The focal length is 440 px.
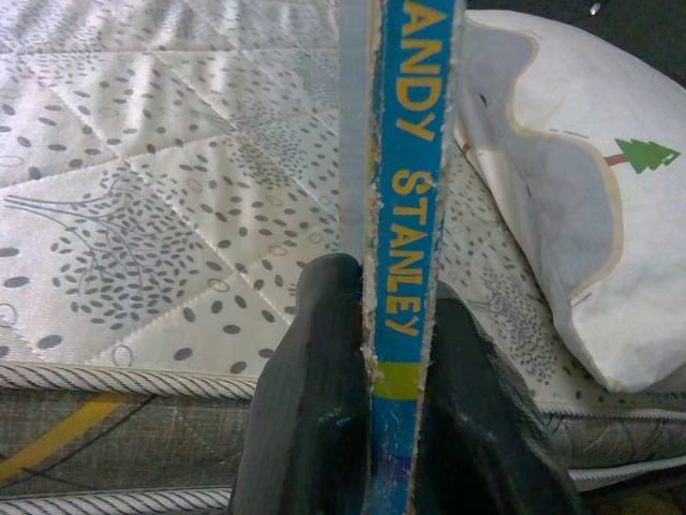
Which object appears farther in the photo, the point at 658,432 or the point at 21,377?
the point at 658,432

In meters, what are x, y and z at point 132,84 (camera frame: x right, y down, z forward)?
(-0.154, -0.126, 0.317)

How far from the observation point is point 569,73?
0.457 meters

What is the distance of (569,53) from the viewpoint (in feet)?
1.583

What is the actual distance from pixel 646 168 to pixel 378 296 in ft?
1.345

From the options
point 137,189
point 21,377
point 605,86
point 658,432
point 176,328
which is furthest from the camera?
point 605,86

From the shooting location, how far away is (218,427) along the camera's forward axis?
0.691 feet

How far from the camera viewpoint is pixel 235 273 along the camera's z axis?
0.254 meters

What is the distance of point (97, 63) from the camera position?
31.3 centimetres

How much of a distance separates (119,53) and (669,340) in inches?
18.08

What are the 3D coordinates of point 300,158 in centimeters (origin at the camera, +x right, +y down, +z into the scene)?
(-3.6, -8.2, 36.1)

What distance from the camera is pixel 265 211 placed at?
299 mm

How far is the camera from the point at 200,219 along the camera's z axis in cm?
26.8

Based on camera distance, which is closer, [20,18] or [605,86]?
[20,18]

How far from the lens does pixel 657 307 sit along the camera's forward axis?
0.318 meters

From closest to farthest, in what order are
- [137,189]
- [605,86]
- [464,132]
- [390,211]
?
[390,211], [137,189], [605,86], [464,132]

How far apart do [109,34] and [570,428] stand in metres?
0.471

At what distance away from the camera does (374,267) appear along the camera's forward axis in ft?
0.197

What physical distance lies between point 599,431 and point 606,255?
141mm

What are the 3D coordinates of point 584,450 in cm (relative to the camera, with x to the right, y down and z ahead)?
(19.4, 15.5, 34.8)

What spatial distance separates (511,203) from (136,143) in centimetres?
36.1

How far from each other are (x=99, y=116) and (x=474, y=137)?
0.403m

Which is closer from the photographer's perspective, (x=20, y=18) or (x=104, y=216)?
(x=104, y=216)
